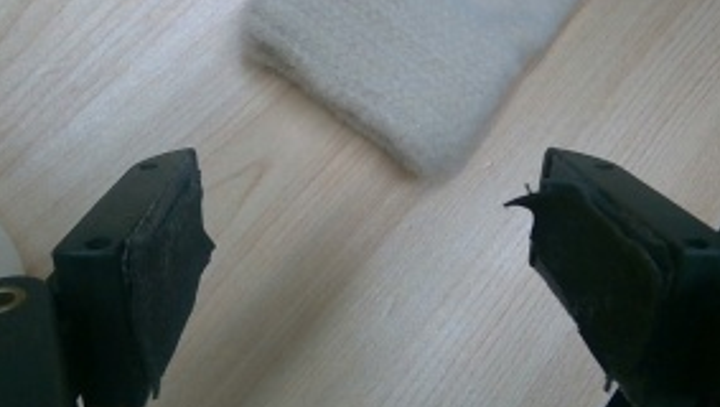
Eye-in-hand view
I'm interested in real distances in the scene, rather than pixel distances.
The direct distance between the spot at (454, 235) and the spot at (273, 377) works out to 6.7 centimetres.
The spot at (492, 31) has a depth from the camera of 18.2 centimetres.
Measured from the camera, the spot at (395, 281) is 16.2 centimetres away.
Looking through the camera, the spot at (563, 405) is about 16.5 centimetres away.
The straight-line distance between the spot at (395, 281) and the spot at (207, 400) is 6.1 centimetres.
